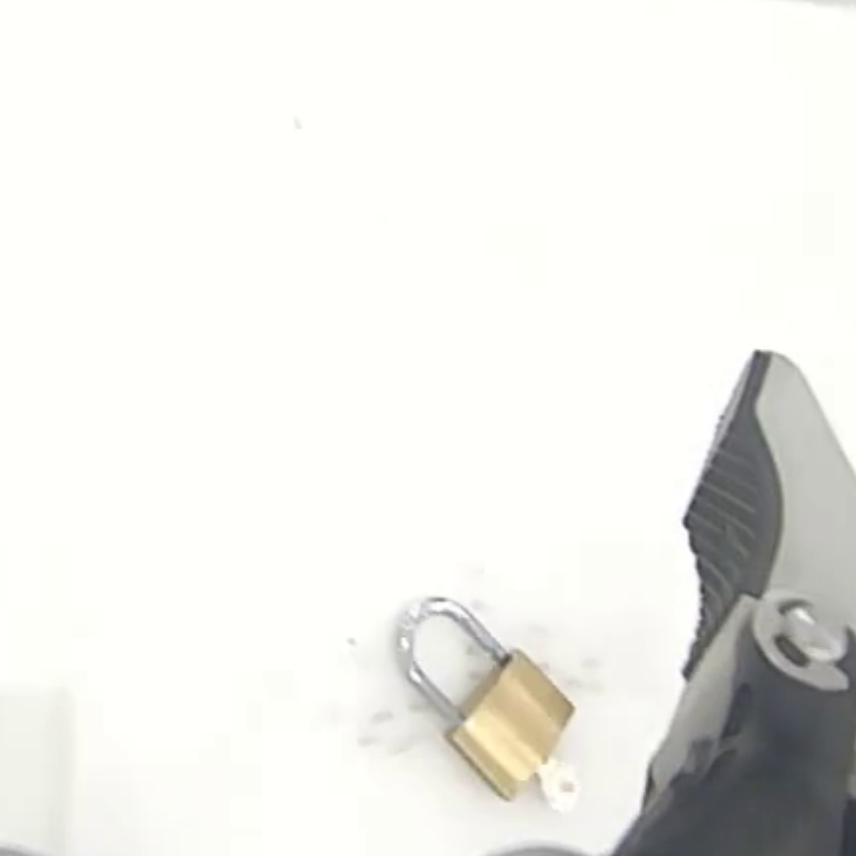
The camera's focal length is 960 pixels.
the lock at (507, 731) width, estimated - 4.5 cm.
the lock at (507, 731) depth (from camera) - 35.6 cm.
longest extent of the lock at (507, 731) - 10.0 cm.
